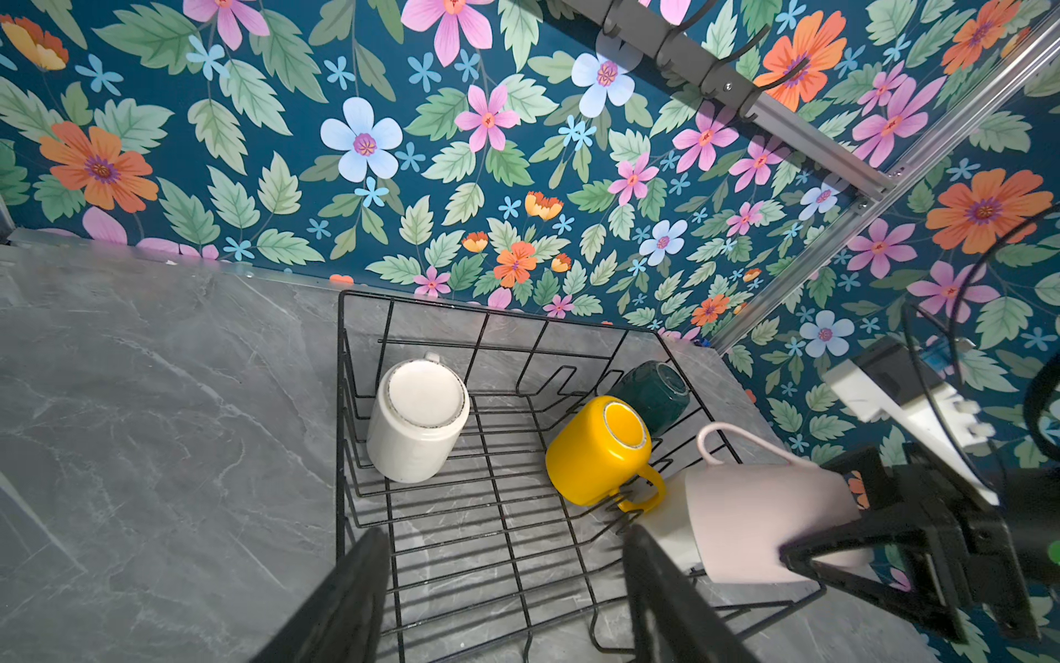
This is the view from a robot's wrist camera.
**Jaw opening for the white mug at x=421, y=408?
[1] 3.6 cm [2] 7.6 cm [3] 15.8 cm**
[2]

